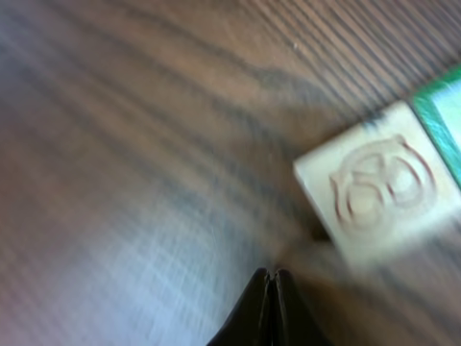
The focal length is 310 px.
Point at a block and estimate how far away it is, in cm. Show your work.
Position in the image: (383, 192)
Edge pixels: (322, 222), (438, 155)
Size in the image = √((438 - 322)² + (222 - 155)²) = 134 px
Actual size ≈ 3.1 cm
Depth = focal length · actual size / size in the image = 310 · 3.1 / 134 = 7.2 cm
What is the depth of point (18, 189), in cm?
11.5
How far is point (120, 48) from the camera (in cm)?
11.1
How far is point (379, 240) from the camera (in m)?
0.073
